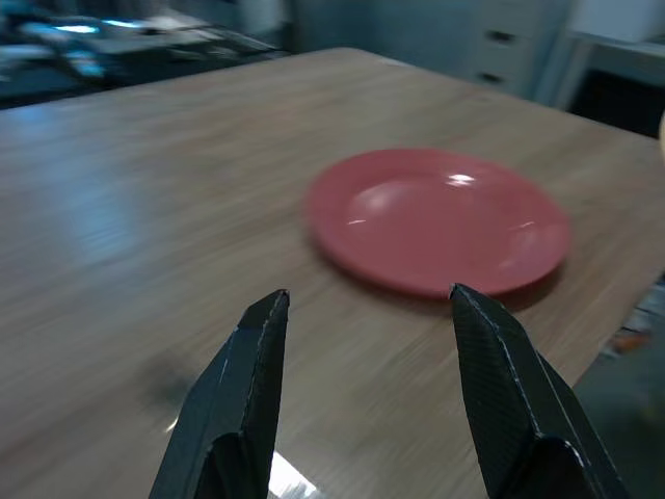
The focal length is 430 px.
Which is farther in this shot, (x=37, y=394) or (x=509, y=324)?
(x=37, y=394)

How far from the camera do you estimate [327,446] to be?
0.200m

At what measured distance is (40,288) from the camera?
27.0cm

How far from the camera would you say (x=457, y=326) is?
0.103 m

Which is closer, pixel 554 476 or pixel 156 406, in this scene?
pixel 554 476

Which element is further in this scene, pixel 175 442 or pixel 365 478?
pixel 365 478

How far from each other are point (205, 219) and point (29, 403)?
167 mm

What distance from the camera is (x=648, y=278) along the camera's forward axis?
29.6 centimetres

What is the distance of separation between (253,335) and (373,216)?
10.29 inches

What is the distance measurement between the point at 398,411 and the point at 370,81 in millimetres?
641

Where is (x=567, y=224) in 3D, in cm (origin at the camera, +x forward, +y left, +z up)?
(34.8, -19.0, 2.0)

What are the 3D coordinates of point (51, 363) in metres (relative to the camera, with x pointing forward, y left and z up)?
(0.228, 0.153, -0.062)

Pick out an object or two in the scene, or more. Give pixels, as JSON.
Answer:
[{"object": "red plate", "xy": [442, 218]}]

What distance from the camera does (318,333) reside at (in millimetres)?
251

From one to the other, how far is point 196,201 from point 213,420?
0.315 m

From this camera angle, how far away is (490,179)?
385 millimetres

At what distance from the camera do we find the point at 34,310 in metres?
0.256

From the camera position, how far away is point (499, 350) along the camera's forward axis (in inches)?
3.08
